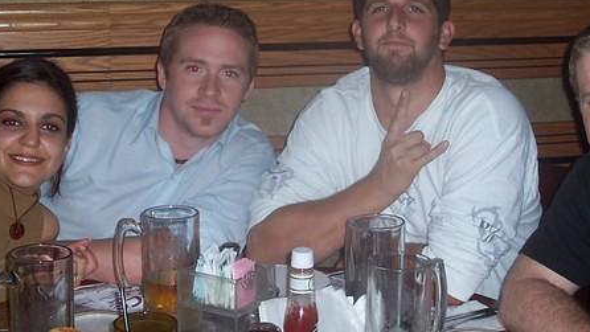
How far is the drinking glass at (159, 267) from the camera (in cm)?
183.2
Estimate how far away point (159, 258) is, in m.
1.785
